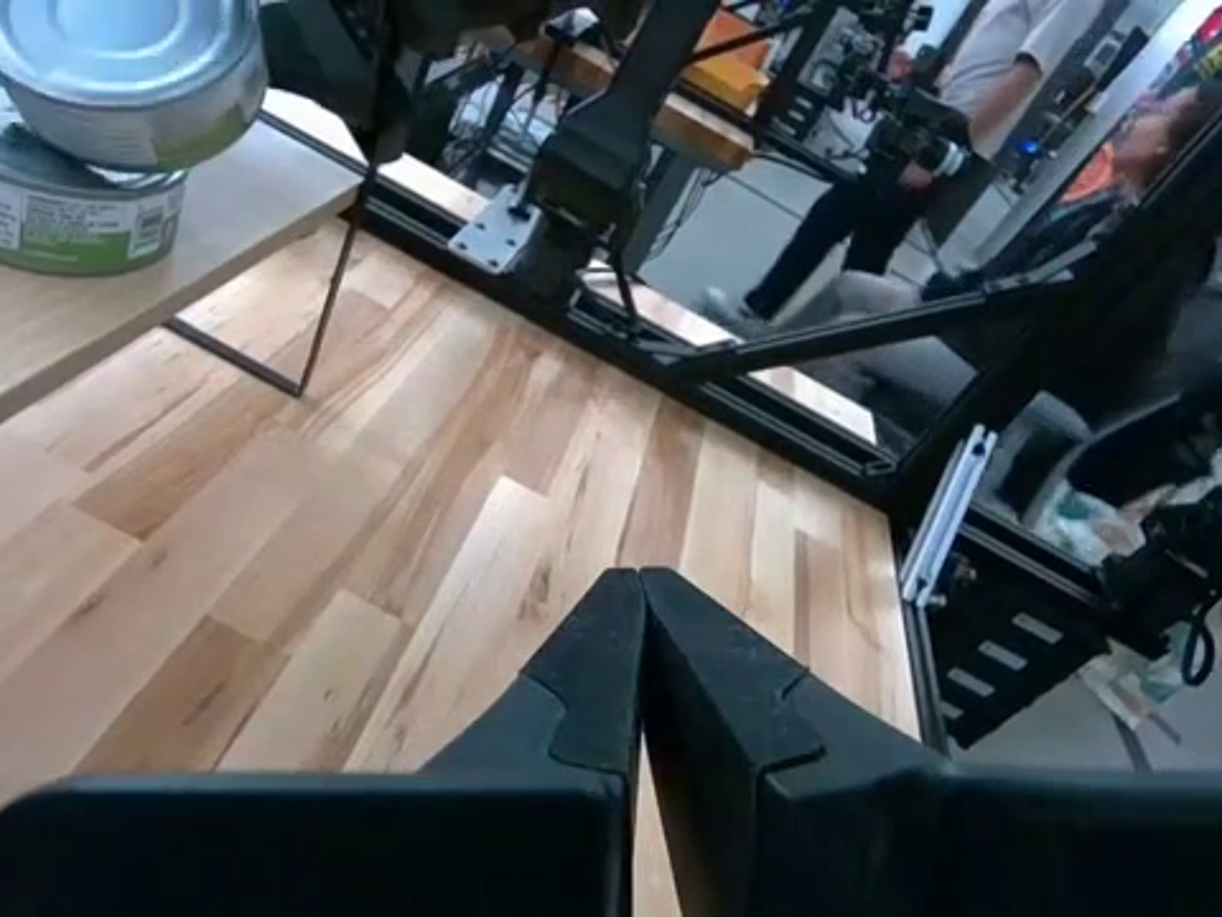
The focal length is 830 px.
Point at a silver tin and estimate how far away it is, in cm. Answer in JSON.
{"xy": [138, 77], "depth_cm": 25.2}
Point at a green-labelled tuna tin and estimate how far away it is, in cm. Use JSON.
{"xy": [52, 215], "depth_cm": 26.1}
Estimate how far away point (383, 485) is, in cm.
48.1
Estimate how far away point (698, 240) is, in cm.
307.4
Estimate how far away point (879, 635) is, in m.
0.587
